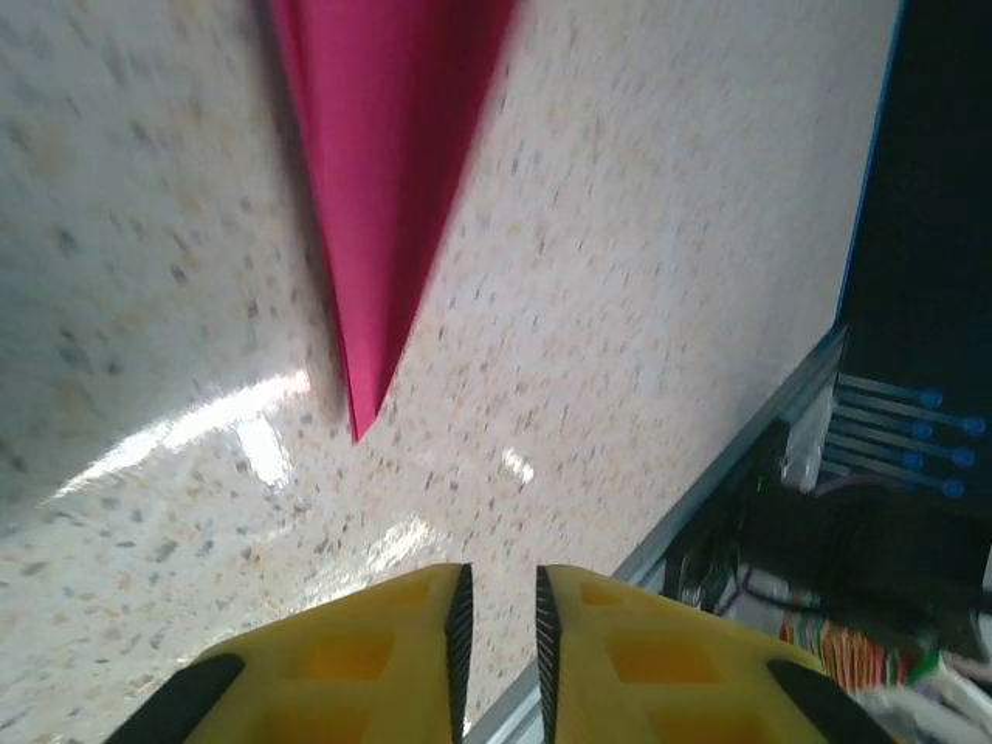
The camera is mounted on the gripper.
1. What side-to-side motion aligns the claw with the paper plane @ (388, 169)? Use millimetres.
Maybe 26 mm to the left.
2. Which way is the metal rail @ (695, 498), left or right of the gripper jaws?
Right!
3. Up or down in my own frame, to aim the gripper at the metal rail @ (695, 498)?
Go down.
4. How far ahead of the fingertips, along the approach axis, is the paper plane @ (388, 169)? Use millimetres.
70 mm from the fingertips.
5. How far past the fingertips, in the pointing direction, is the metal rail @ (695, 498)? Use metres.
0.227 m from the fingertips.
